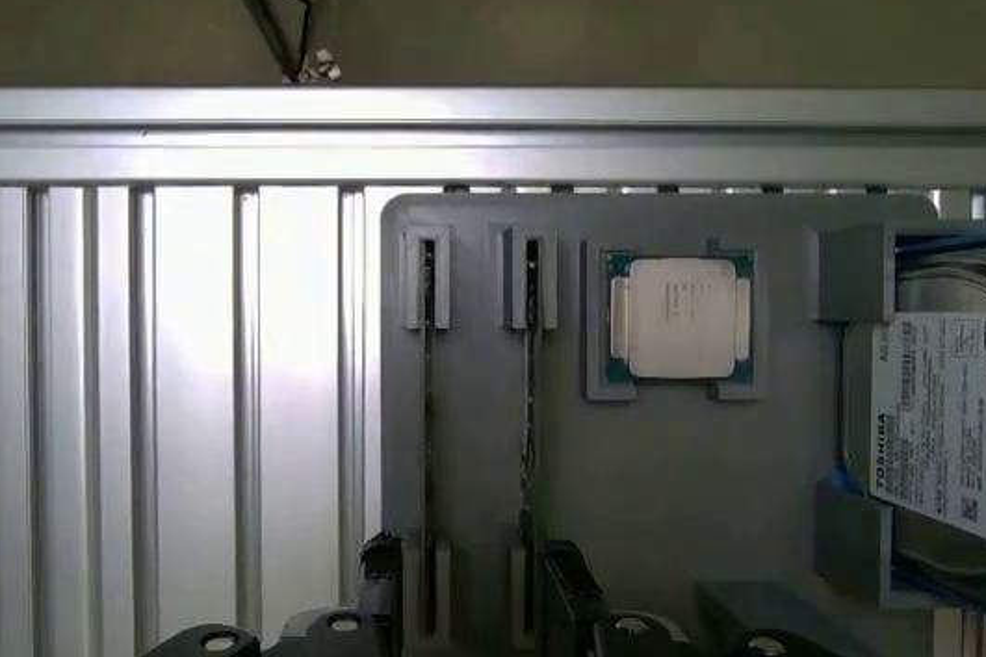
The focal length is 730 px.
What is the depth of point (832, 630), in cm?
23.0
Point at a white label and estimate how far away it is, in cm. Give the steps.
Location: (931, 359)
Edge pixels: (933, 314), (933, 516)
Size in pixels = 516 − 314 = 202 px
Physical size ≈ 6.0 cm
Distance from the camera = focal length × physical size / size in pixels = 730 × 6.0 / 202 = 21.7 cm
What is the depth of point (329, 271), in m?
0.275
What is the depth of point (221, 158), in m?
0.273
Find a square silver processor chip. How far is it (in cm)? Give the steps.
Location: (680, 314)
Edge pixels: (609, 318), (749, 318)
Size in pixels = 749 − 609 = 140 px
Physical size ≈ 4.9 cm
Distance from the camera = focal length × physical size / size in pixels = 730 × 4.9 / 140 = 25.6 cm
